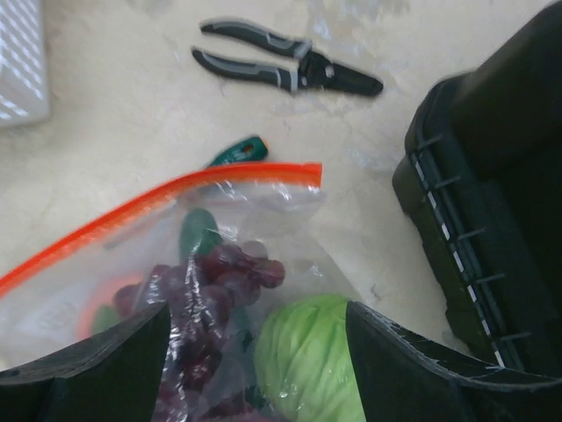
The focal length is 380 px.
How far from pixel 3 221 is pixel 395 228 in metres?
0.338

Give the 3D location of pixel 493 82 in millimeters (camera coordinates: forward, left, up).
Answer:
(177, -96, 58)

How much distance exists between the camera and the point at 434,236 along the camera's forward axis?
0.286m

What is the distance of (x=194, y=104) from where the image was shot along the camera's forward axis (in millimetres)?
345

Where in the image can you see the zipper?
[140, 207]

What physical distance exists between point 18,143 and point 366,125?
31.6 cm

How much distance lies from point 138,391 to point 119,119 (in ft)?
0.962

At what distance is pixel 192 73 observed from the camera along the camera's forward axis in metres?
0.352

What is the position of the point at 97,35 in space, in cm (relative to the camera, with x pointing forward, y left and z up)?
(35.8, 17.7, 16.9)

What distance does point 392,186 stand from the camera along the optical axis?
1.096ft

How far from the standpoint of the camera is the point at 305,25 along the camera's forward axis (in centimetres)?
36.6

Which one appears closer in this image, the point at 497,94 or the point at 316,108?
the point at 497,94

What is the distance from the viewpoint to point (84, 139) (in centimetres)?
33.6

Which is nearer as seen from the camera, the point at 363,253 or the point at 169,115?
the point at 363,253

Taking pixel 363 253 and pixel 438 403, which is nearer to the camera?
pixel 438 403

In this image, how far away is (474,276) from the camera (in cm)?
21.0

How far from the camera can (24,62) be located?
11.85 inches

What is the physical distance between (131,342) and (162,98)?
0.962ft
